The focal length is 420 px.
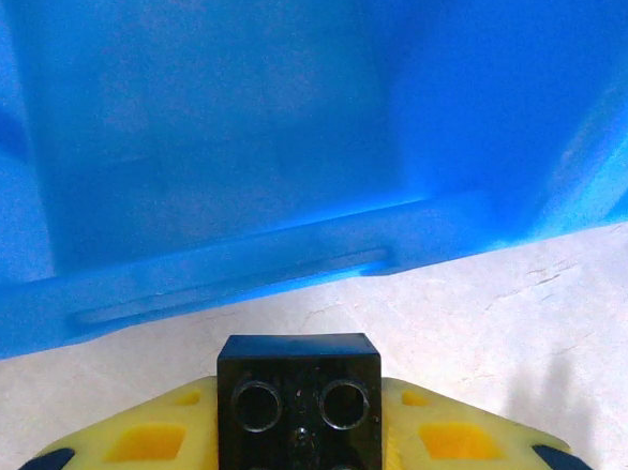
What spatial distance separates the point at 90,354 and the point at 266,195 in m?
0.082

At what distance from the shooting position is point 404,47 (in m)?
0.129

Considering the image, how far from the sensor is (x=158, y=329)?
14.3cm

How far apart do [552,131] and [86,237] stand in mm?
137

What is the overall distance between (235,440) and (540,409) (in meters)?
0.132

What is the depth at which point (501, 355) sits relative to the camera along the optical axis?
0.157 metres

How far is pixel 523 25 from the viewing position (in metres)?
0.079

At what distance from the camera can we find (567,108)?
0.243ft

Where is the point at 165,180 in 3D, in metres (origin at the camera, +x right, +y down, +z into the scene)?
(-0.052, -0.019, 0.145)

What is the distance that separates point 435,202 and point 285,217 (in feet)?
0.202

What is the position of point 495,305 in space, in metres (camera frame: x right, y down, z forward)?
(0.067, 0.026, 0.158)

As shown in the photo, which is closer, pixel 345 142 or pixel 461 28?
pixel 461 28

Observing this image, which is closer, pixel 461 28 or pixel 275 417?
pixel 275 417

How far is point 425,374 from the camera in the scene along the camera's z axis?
0.501 feet

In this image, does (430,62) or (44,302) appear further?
(430,62)

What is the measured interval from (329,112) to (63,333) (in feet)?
0.360

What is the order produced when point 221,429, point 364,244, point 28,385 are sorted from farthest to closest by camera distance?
point 28,385, point 364,244, point 221,429

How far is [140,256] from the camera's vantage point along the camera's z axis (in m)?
0.141

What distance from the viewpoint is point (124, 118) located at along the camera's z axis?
145 mm

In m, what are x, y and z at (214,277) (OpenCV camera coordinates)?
(-0.022, 0.010, 0.092)

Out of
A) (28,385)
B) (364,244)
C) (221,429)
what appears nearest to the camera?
(221,429)

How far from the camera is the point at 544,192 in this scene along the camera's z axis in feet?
0.280

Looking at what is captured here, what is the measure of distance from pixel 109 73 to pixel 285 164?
0.070 meters
